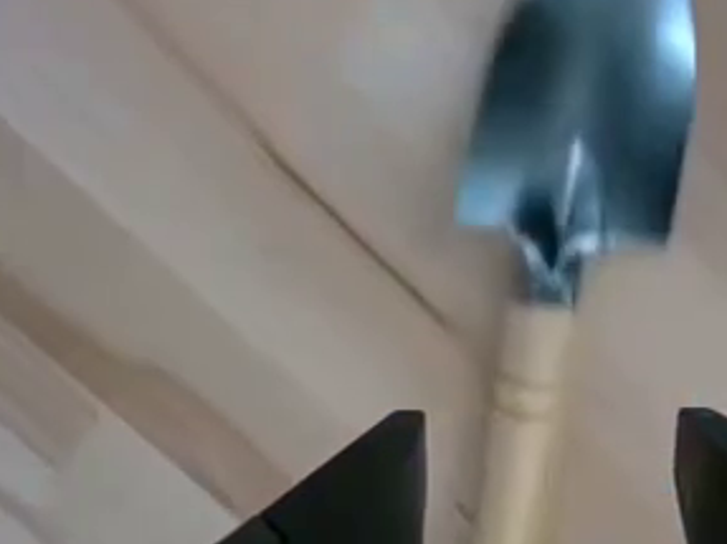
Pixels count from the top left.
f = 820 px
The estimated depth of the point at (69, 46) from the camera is 7.9 inches.
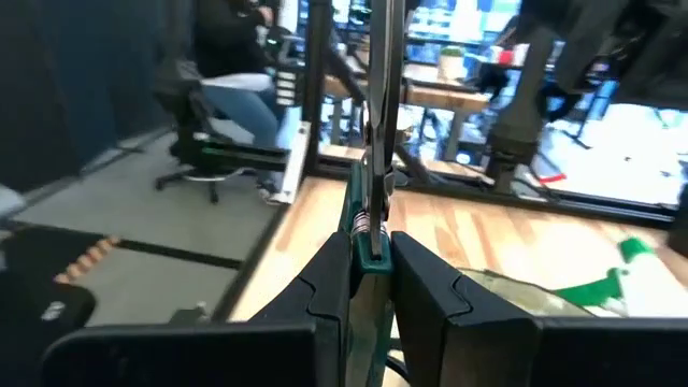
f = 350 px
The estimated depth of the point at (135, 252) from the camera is 63.8 inches.
